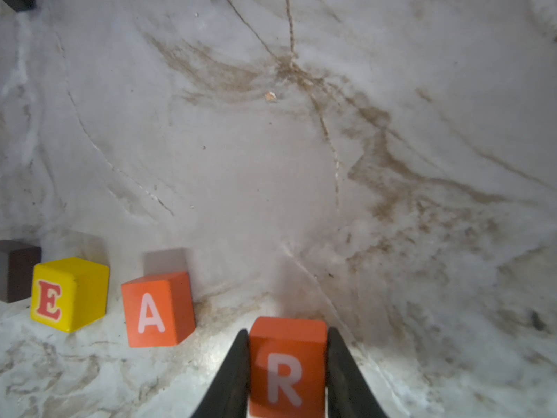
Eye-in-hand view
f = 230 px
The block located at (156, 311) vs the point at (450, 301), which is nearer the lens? The point at (450, 301)
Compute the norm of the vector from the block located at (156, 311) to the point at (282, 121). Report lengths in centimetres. Approx. 10.4 centimeters
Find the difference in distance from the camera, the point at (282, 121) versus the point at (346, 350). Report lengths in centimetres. Approx. 3.2 centimeters
